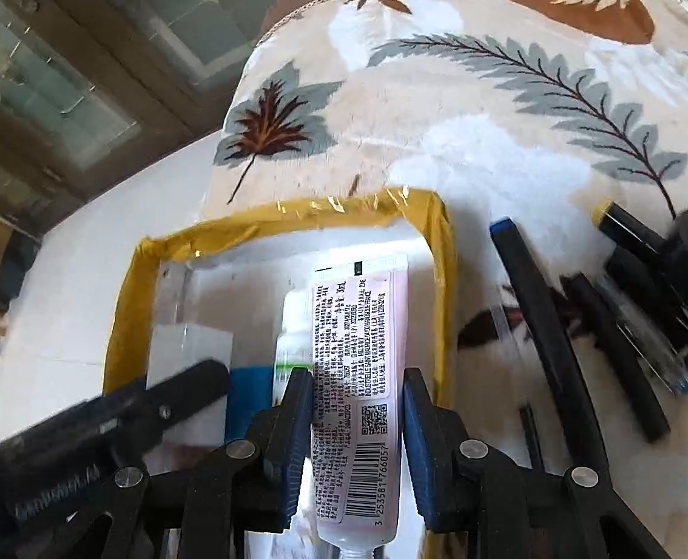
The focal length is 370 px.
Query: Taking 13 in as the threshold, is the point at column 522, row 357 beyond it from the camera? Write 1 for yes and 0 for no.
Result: 0
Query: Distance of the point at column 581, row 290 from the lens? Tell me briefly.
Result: 5.5 in or so.
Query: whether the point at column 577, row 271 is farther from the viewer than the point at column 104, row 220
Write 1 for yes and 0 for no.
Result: 0
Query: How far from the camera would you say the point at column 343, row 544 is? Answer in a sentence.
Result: Its depth is about 3.9 in.
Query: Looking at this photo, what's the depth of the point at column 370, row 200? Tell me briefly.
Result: 6.0 in or so.
